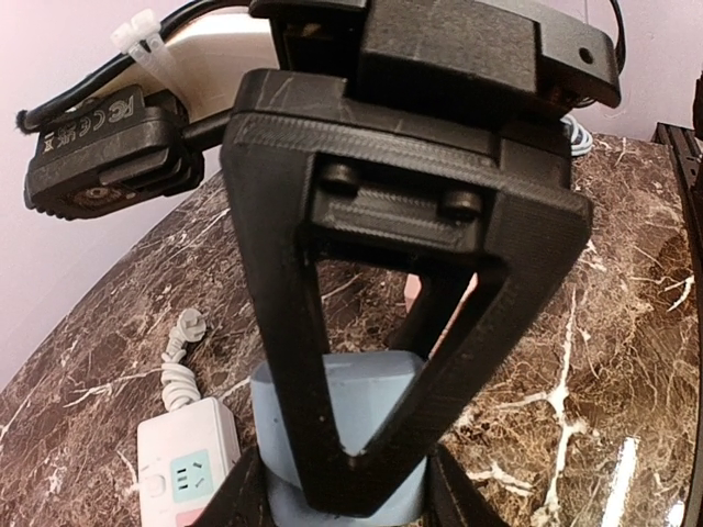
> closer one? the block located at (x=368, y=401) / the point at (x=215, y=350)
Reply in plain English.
Pretty sure it's the block located at (x=368, y=401).
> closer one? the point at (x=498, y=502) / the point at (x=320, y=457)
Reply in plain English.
Pretty sure it's the point at (x=320, y=457).
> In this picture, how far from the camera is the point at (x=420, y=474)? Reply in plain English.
It's about 8.1 centimeters away.
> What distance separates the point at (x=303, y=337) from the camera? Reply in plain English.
About 6.3 centimeters.
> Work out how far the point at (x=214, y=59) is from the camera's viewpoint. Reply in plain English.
It's 8.1 centimeters away.
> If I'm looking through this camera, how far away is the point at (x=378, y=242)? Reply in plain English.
The point at (x=378, y=242) sits about 6.2 centimeters away.
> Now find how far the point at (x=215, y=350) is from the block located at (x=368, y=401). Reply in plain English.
About 28.9 centimeters.
